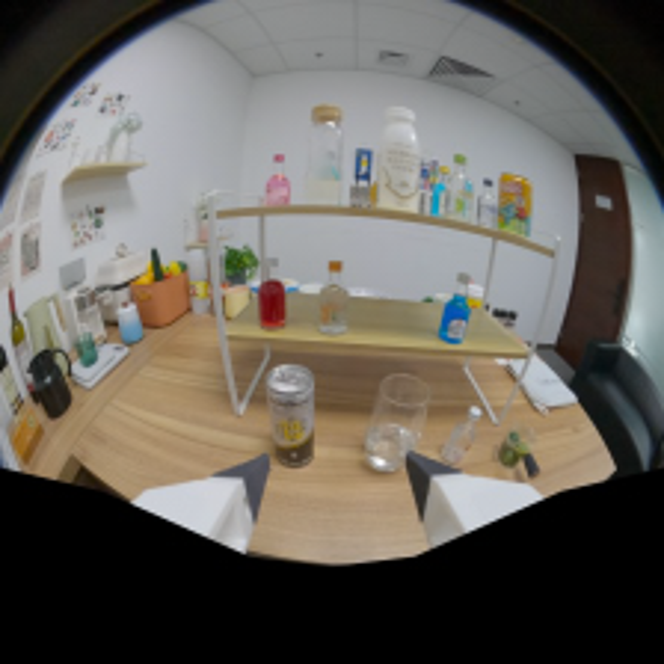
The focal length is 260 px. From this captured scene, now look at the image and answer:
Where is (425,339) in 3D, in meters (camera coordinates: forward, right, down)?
(0.353, 0.133, 0.008)

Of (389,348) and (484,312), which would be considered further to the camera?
(484,312)

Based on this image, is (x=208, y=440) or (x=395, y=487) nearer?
(x=395, y=487)

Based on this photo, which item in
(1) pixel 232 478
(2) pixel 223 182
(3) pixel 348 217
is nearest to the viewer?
(1) pixel 232 478

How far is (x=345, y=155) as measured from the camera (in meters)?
1.698

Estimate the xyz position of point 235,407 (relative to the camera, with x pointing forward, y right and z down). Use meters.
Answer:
(0.400, -0.161, 0.123)

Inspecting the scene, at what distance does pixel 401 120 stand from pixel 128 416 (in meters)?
0.642

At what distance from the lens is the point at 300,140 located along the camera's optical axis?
1.653 metres

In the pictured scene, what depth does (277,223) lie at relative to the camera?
6.523ft

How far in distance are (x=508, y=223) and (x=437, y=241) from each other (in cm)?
190.7

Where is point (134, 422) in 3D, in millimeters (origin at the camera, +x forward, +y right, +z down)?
(348, -361, 162)

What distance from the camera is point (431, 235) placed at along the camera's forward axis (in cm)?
193.5

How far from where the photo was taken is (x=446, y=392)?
0.491m

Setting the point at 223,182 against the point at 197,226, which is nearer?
the point at 197,226

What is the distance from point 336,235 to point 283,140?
3.169 feet

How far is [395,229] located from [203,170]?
4.988ft

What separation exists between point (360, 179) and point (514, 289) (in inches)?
69.75

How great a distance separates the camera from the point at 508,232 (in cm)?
25.3

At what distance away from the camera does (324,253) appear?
6.822ft

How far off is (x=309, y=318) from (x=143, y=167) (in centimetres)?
97.4

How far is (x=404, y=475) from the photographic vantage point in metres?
0.317

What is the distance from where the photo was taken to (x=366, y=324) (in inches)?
15.41

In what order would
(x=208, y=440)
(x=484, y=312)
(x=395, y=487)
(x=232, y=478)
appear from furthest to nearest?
(x=484, y=312) > (x=208, y=440) > (x=395, y=487) > (x=232, y=478)
